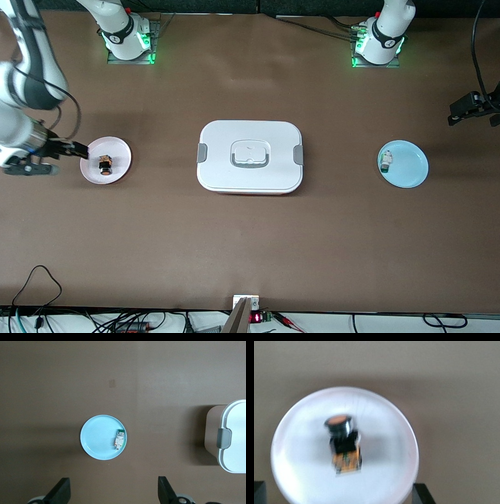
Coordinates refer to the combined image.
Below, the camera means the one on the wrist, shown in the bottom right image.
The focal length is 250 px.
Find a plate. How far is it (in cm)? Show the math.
Location: (299, 487)
Edges: (270, 456), (419, 456)
Size in the image = 419 − 270 = 149 px
Physical size ≈ 18.9 cm
Depth = focal length × physical size / size in the image = 250 × 18.9 / 149 = 31.7 cm
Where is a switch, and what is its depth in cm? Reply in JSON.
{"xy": [343, 445], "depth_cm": 29.8}
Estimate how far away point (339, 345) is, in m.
0.306
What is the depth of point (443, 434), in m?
0.325
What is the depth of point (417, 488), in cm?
13.8
